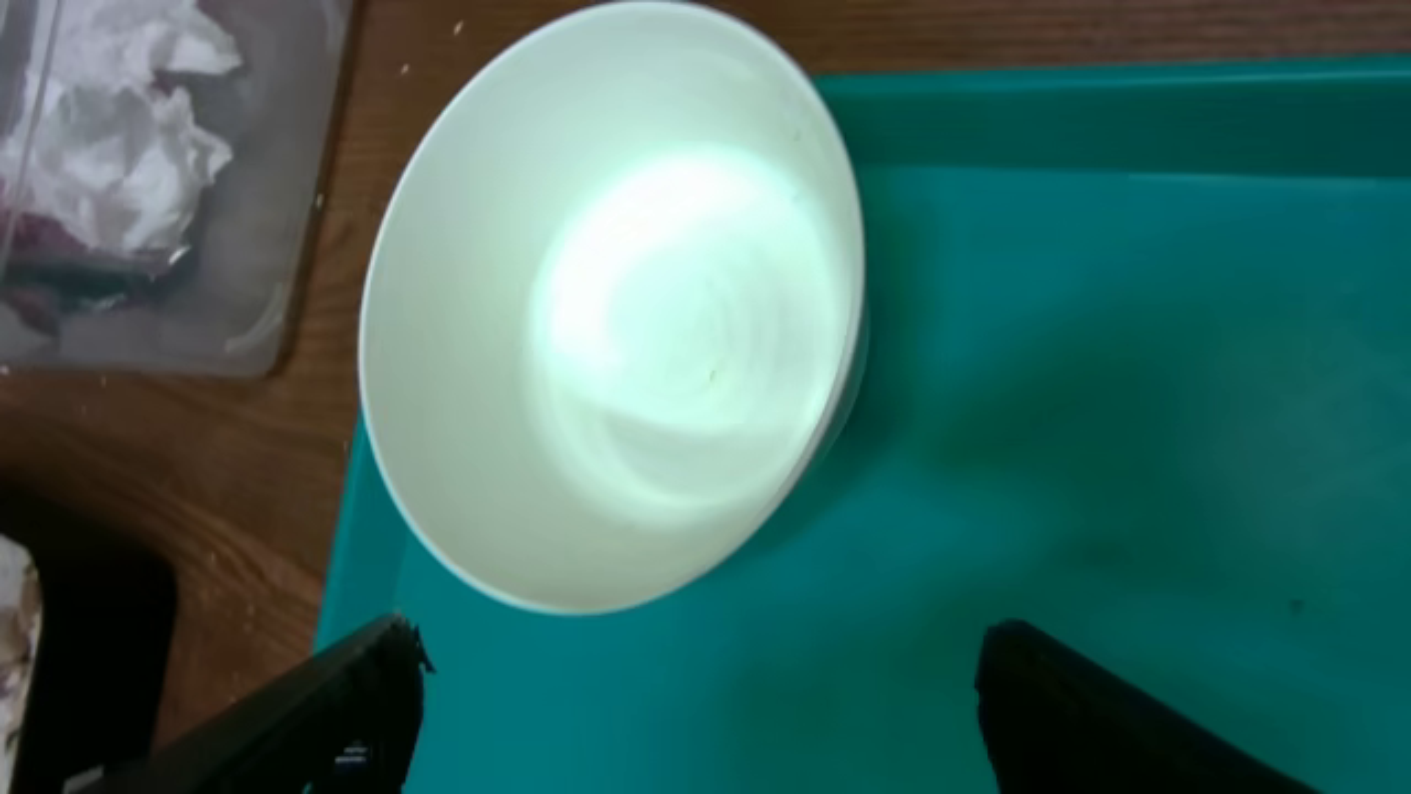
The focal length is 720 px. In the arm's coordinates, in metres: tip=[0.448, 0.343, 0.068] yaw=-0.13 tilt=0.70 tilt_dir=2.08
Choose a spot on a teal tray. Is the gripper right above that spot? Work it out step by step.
Teal tray: pixel (1114, 473)
Spot straight below the gripper: (844, 586)
Error right in the image ≈ 0.053 m
Error up in the image ≈ 0.025 m
Image right, in the arm's axes = (cos(yaw), sin(yaw)) = (cos(-0.13), sin(-0.13)) = (0.992, -0.130)
Image up, in the arm's axes = (-sin(yaw), cos(yaw)) = (0.130, 0.992)
Move = error right × image right + error up × image up = 0.053 × (0.992, -0.130) + 0.025 × (0.130, 0.992) = (0.056, 0.018) m
New position = tip + move = (0.448, 0.343) + (0.056, 0.018) = (0.504, 0.361) m
Distance to move = √(0.056² + 0.018²) = 0.059 m
Lined up (within 0.02 m)? 0.059 ≥ 0.02, so no
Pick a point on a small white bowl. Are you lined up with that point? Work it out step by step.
Small white bowl: pixel (614, 298)
Spot straight below the gripper: (844, 586)
Error right in the image ≈ -0.054 m
Error up in the image ≈ 0.068 m
Image right, in the arm's axes = (cos(yaw), sin(yaw)) = (cos(-0.13), sin(-0.13)) = (0.992, -0.130)
Image up, in the arm's axes = (-sin(yaw), cos(yaw)) = (0.130, 0.992)
Move = error right × image right + error up × image up = -0.054 × (0.992, -0.130) + 0.068 × (0.130, 0.992) = (-0.045, 0.074) m
New position = tip + move = (0.448, 0.343) + (-0.045, 0.074) = (0.403, 0.417) m
Distance to move = √((-0.045)² + 0.074²) = 0.087 m
Lined up (within 0.02 m)? 0.087 ≥ 0.02, so no
